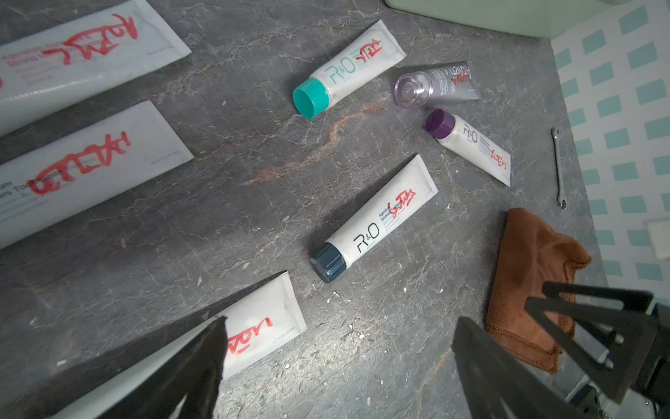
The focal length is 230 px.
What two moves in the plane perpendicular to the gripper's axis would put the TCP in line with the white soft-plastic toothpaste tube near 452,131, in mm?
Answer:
right: 133 mm, then up: 37 mm
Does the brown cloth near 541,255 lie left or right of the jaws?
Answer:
right
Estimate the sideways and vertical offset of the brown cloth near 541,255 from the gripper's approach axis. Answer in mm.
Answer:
right: 286 mm, then down: 118 mm
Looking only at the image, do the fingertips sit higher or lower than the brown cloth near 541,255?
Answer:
lower
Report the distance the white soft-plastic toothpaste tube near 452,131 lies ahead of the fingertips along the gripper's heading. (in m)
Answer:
roughly 0.21 m
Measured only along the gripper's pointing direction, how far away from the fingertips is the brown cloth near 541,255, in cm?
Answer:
roughly 20 cm
